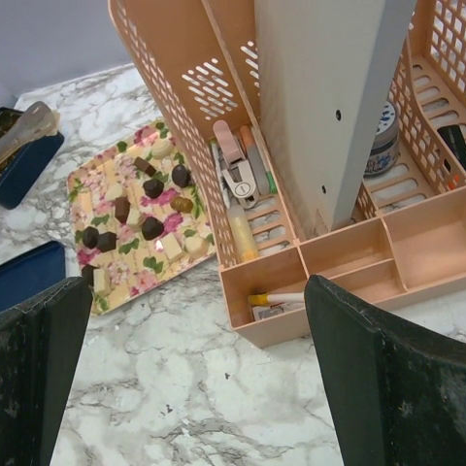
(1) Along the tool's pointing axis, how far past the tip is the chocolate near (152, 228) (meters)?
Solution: It's 0.275 meters.
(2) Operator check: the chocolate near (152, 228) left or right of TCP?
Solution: Left.
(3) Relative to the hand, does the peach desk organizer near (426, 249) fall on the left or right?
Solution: From what I can see, right.
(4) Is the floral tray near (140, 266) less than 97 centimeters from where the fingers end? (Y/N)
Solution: Y.
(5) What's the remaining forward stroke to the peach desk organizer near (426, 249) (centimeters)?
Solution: Something like 15.4 centimeters.
